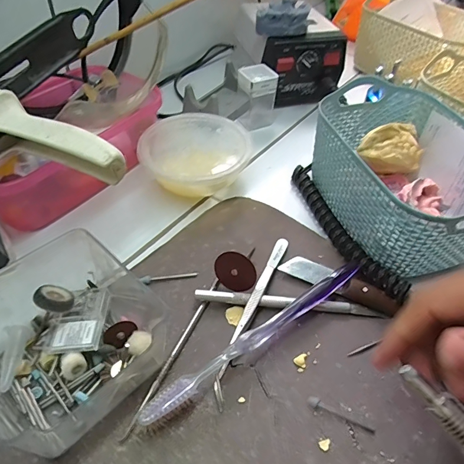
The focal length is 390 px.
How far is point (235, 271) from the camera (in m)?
0.292
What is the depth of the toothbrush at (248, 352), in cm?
26.5
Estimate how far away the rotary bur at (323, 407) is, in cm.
24.0
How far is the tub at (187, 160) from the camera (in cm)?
37.5
